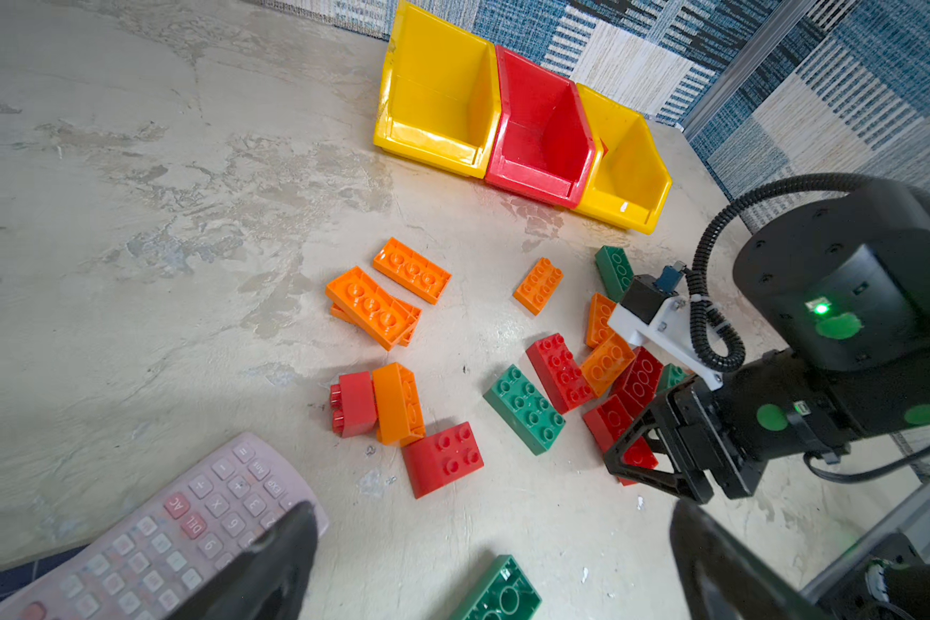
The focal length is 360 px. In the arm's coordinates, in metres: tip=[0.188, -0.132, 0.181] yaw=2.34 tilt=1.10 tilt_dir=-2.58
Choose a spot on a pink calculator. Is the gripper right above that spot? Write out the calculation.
Pink calculator: at (139, 549)
Going straight down, the gripper lands at: (381, 549)
Offset right in the image ≈ -0.115 m
Offset up in the image ≈ -0.003 m
Image right, in the arm's axes = (cos(yaw), sin(yaw)) = (cos(2.34), sin(2.34)) = (-0.696, 0.718)
Image up, in the arm's axes = (-sin(yaw), cos(yaw)) = (-0.718, -0.696)
Move = offset right × image right + offset up × image up = -0.115 × (-0.696, 0.718) + (-0.003) × (-0.718, -0.696) = (0.082, -0.080) m
New position = tip + move = (0.188, -0.132) + (0.082, -0.080) = (0.270, -0.212) m
Distance to move = √(0.082² + (-0.080)²) = 0.115 m
Lined up (within 0.02 m)? 0.115 ≥ 0.02, so no
